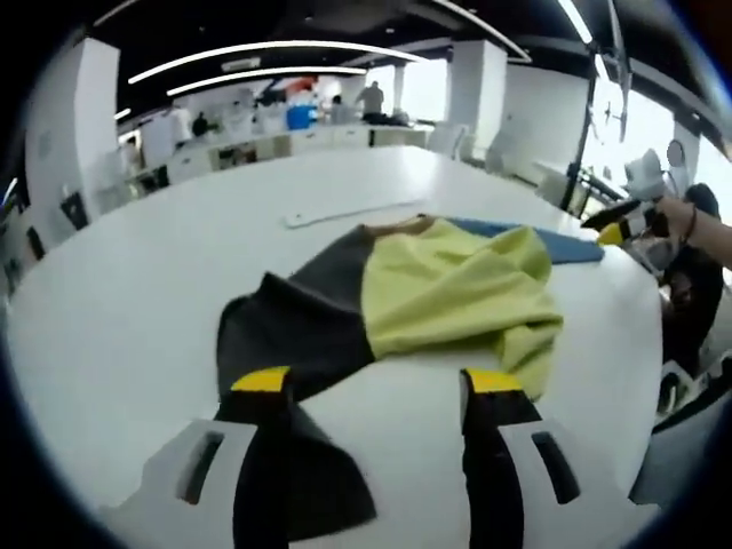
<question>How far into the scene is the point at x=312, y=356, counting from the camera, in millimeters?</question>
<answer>Along the camera's viewing axis, the point at x=312, y=356 is 182 mm out.</answer>
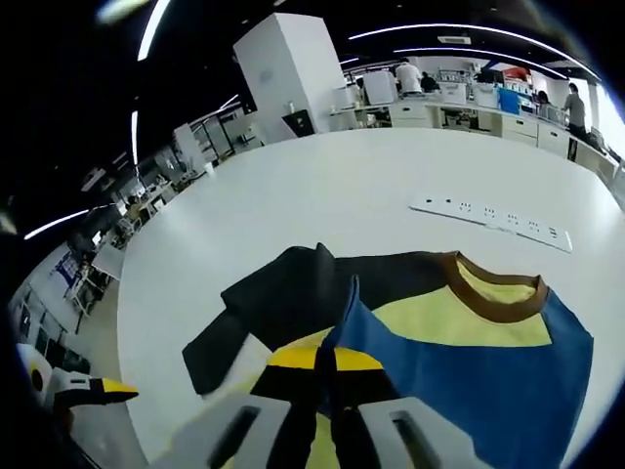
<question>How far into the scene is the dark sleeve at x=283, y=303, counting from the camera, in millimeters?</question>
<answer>Along the camera's viewing axis, the dark sleeve at x=283, y=303 is 224 mm out.</answer>
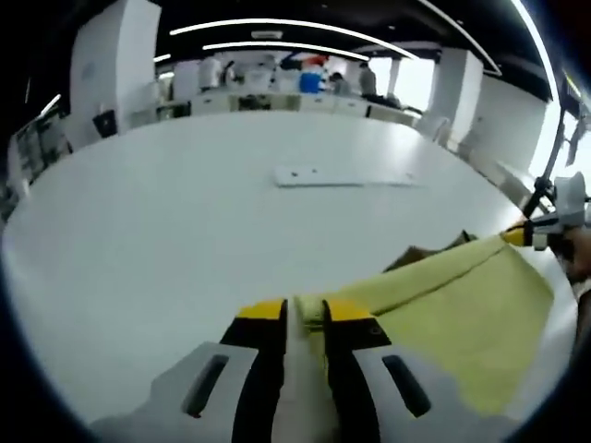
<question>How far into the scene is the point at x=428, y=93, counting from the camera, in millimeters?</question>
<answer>Along the camera's viewing axis, the point at x=428, y=93 is 3306 mm out.</answer>
